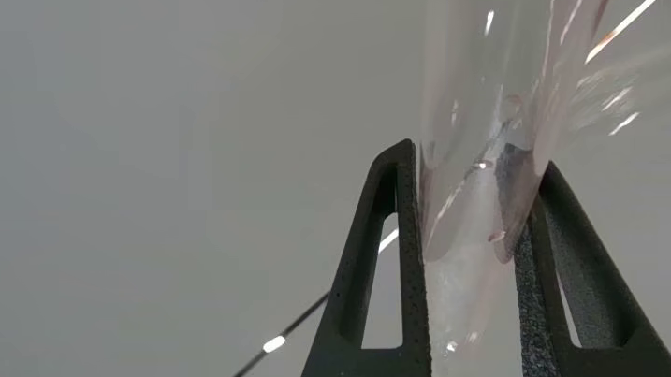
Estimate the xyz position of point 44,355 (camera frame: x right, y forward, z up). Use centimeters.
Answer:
(-22.0, 49.2, -12.7)

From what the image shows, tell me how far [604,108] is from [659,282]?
0.12 metres

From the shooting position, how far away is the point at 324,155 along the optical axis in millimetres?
427

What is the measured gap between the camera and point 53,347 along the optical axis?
490 mm

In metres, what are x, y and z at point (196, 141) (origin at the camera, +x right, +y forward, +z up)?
(-0.096, 0.443, 0.033)

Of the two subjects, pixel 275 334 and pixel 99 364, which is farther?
pixel 99 364

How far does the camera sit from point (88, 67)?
0.45 meters

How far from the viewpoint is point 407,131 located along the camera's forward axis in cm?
41.3

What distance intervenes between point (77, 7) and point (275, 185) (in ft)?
0.62

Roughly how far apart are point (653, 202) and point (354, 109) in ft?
0.70

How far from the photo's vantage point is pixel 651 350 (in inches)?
2.94

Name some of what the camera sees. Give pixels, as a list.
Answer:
- tube (517,30)

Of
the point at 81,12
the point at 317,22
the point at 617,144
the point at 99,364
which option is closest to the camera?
the point at 617,144

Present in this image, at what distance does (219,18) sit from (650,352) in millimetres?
398

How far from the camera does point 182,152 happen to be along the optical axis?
17.55 inches

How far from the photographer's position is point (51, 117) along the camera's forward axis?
462 mm

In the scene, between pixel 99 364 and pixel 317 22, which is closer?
pixel 317 22

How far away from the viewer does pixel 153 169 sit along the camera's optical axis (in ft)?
1.48
